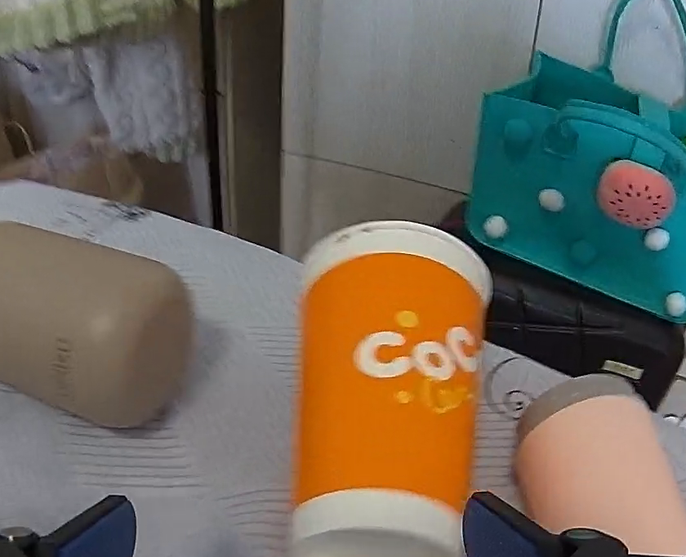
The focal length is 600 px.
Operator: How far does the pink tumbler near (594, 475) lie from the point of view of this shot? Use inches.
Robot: 7.8in.
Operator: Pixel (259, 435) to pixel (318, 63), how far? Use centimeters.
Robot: 69.9cm.
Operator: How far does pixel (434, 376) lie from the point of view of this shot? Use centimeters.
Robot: 21.2cm.
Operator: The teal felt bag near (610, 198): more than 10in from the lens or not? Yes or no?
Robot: Yes.
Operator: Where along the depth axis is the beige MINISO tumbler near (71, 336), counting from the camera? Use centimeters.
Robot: 21.9cm.
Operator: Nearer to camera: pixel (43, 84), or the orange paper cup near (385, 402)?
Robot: The orange paper cup near (385, 402).
